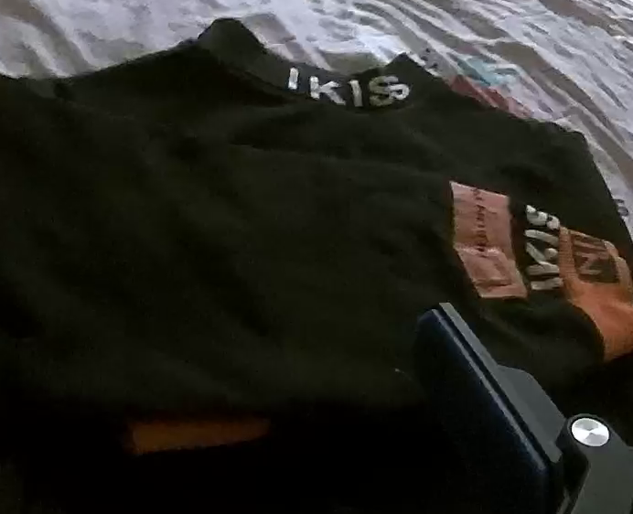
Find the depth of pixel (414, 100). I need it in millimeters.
350 mm from the camera.
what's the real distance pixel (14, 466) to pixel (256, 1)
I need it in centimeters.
approx 32.2 cm
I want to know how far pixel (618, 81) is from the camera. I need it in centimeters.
52.1 cm.
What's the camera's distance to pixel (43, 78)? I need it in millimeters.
Close to 250 mm.
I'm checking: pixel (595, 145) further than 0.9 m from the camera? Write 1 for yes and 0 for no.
0
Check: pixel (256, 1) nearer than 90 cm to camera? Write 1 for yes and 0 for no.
1
